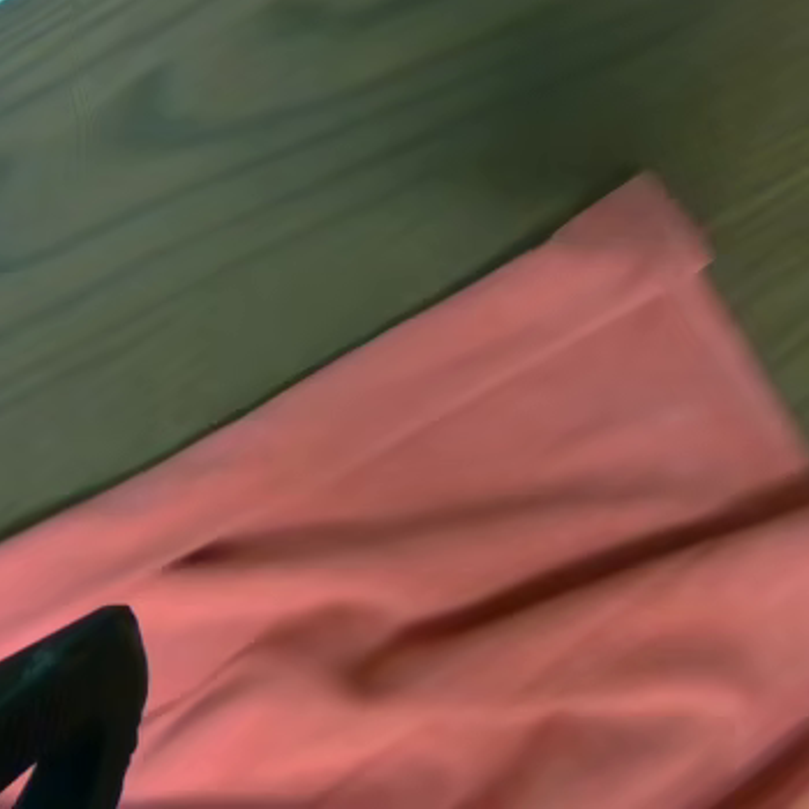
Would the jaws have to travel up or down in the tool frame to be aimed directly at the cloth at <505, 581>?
down

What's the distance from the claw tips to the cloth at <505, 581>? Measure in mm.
170 mm

